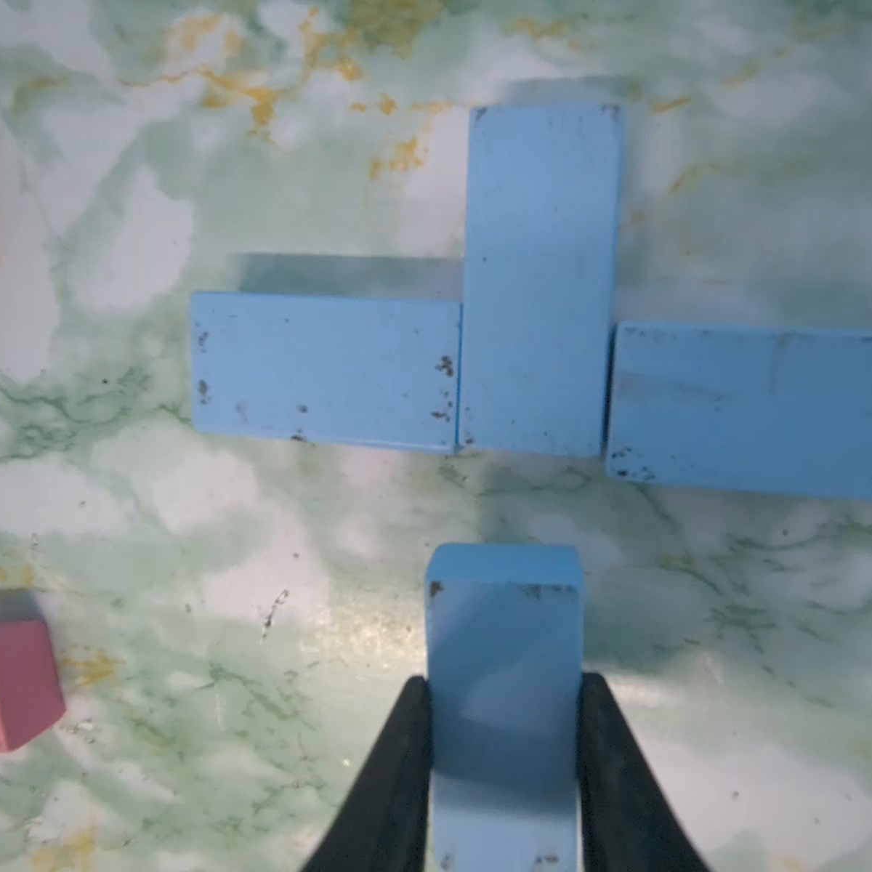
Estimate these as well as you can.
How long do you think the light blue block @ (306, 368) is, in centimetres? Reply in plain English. Best guess, 5.8 centimeters.
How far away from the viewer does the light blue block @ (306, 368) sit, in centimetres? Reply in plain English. 10.4 centimeters or so.
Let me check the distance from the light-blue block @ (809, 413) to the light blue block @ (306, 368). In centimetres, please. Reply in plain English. About 9.9 centimeters, straight-line.
